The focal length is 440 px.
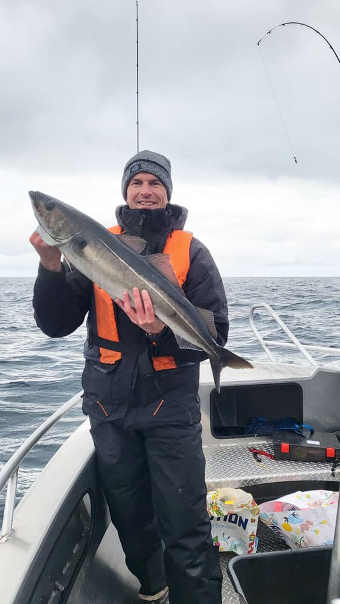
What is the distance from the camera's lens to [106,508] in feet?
11.2

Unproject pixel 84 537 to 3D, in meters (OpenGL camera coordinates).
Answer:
(-0.58, -1.58, -2.96)

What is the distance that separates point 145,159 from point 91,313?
108 cm

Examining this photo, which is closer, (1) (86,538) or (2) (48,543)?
(2) (48,543)

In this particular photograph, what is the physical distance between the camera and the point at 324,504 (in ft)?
11.1

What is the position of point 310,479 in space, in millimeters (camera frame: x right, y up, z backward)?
(1278, -1616, -4027)

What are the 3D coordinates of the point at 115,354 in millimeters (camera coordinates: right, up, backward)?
(-330, -317, -2678)

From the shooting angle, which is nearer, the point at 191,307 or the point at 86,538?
the point at 191,307

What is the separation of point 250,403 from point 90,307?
9.76 ft

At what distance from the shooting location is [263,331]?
1691 cm

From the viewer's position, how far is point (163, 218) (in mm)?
2818

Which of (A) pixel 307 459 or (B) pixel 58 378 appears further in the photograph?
(B) pixel 58 378

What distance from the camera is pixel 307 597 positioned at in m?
2.38

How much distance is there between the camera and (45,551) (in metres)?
2.29

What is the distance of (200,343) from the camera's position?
8.18 feet

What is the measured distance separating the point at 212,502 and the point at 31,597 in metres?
1.71

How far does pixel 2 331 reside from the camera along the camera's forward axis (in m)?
19.7

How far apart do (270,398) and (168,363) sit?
113 inches

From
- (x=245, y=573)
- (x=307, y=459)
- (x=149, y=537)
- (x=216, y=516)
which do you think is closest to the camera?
(x=245, y=573)

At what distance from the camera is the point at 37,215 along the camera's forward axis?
90.3 inches

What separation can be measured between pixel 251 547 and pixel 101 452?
159 cm

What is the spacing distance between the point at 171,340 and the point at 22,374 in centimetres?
973

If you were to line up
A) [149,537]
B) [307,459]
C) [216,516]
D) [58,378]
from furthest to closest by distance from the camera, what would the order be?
1. [58,378]
2. [307,459]
3. [216,516]
4. [149,537]
